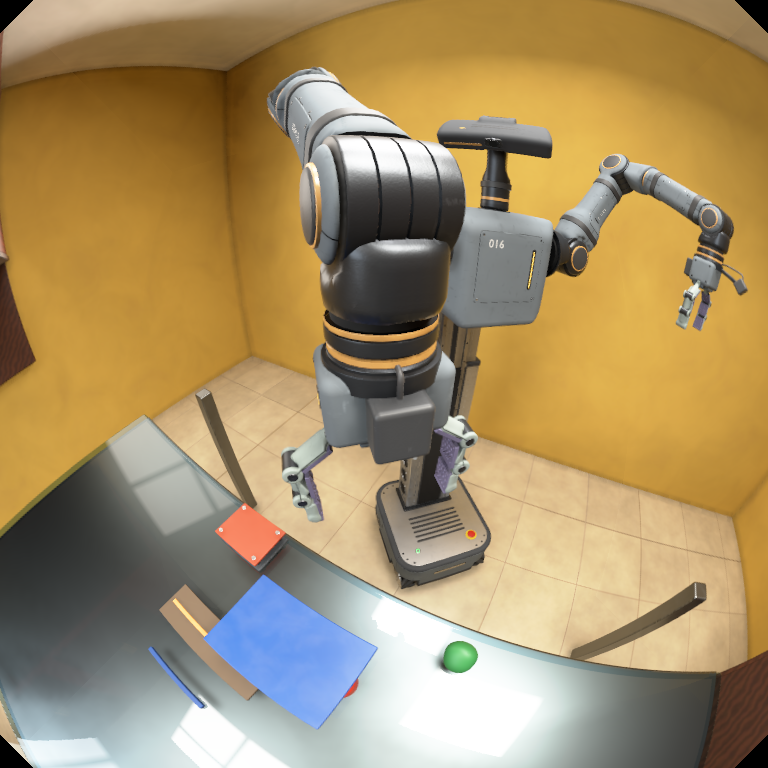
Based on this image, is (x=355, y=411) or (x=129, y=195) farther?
(x=129, y=195)

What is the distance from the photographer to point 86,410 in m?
1.490

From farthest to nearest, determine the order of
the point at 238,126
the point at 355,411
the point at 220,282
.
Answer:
the point at 220,282
the point at 238,126
the point at 355,411

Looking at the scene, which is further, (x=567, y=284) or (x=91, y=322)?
(x=91, y=322)

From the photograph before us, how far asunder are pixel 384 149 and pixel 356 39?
2.068 meters

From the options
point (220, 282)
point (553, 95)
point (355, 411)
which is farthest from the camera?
point (220, 282)

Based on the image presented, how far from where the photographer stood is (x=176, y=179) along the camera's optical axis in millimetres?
1577

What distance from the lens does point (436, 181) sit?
0.108 m

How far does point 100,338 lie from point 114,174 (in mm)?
1115

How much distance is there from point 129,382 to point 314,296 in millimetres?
1555

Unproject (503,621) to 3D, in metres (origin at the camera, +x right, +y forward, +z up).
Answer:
(0.509, 0.998, -1.012)

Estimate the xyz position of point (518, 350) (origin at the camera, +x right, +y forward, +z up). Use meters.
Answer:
(0.721, 1.569, 0.180)

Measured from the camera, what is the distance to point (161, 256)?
173.9 cm

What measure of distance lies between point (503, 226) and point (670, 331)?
129.1 centimetres

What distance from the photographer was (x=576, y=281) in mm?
1236

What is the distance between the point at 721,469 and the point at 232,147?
13.590 feet

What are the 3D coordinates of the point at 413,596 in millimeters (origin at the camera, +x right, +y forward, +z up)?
(127, 1133, -916)

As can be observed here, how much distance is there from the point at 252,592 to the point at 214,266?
8.222 feet

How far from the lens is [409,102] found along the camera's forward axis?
1.139 metres

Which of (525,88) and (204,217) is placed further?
(204,217)

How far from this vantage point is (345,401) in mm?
161

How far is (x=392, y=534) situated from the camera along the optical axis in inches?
45.49

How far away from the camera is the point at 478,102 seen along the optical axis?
1.001 meters
